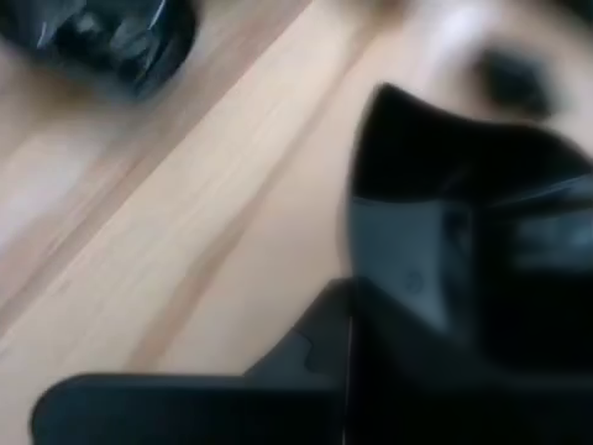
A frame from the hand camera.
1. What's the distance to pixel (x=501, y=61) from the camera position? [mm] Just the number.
280
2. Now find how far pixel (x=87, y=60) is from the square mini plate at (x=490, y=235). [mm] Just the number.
170
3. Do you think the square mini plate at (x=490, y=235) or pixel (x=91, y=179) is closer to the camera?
square mini plate at (x=490, y=235)
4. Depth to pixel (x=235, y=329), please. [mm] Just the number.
158
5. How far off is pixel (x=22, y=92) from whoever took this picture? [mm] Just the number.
176
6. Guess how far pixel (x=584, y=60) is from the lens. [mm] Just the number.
350
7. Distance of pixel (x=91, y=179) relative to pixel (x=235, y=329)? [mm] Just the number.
86
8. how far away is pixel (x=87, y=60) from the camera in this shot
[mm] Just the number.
163
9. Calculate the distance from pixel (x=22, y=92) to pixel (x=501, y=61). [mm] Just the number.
290
